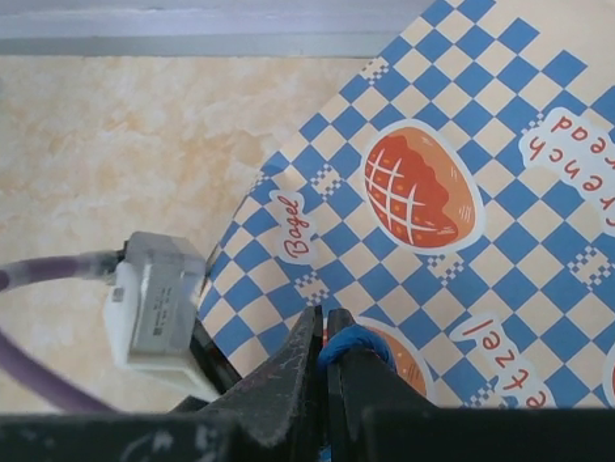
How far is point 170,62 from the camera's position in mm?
462

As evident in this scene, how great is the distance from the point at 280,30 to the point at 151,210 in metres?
0.18

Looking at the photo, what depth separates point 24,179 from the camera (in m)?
0.49

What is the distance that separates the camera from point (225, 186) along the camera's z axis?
41.2 centimetres

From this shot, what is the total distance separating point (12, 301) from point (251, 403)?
0.46 metres

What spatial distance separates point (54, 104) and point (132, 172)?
12.5 cm

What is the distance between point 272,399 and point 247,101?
36.9cm

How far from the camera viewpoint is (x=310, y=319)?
129mm

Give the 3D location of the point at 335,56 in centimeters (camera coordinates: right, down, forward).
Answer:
(2.3, -13.7, 40.6)

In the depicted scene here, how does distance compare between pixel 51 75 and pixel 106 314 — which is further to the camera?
pixel 51 75

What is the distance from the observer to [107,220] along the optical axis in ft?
1.47

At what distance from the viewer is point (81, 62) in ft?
1.65

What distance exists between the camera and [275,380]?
0.296ft

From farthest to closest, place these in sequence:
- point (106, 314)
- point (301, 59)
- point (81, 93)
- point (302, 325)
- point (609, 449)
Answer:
point (81, 93) → point (301, 59) → point (106, 314) → point (302, 325) → point (609, 449)

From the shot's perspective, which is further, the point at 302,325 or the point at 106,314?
the point at 106,314

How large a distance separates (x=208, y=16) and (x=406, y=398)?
1.462 feet

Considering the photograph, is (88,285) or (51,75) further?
(51,75)

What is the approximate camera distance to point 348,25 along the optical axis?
0.41m

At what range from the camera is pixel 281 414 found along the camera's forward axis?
0.07 meters

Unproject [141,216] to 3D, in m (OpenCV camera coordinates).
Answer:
(-0.137, -0.012, 0.435)

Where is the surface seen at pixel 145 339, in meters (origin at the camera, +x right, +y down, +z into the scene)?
(-0.060, 0.041, 0.194)

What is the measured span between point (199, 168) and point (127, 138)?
0.08 m

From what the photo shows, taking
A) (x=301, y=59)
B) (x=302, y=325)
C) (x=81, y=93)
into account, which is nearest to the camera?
(x=302, y=325)
